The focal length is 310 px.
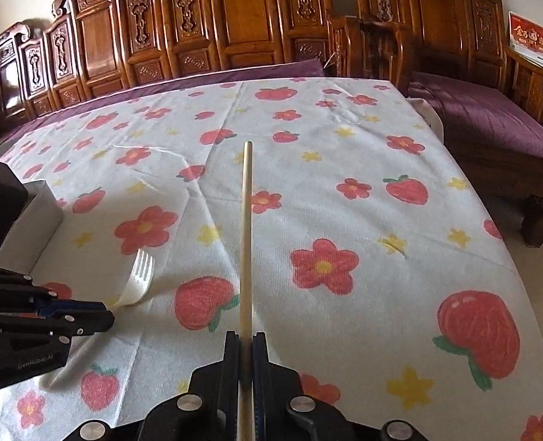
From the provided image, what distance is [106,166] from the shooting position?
0.417 meters

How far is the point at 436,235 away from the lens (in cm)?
26.0

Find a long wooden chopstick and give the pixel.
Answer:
(246, 229)

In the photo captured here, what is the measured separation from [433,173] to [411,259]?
0.497 ft

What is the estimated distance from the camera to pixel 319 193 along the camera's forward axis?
315 mm

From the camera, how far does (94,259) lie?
0.271m

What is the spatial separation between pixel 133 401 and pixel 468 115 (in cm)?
92.2

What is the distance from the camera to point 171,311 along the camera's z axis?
22.1 cm

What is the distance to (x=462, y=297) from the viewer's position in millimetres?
210

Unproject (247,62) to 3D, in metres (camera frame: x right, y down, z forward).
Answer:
(-0.088, -0.668, 1.179)

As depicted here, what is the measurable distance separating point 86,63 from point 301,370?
5.348 feet

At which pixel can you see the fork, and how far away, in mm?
[137,279], 244 mm

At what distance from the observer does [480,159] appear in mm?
703

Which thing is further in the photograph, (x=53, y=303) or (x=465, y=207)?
(x=465, y=207)

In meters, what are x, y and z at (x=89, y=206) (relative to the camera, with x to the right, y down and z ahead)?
(-0.226, -0.024, 0.343)

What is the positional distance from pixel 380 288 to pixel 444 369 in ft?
0.260

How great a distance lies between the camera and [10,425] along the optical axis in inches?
5.44

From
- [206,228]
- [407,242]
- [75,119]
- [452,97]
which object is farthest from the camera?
[452,97]

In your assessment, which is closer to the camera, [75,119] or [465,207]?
[465,207]
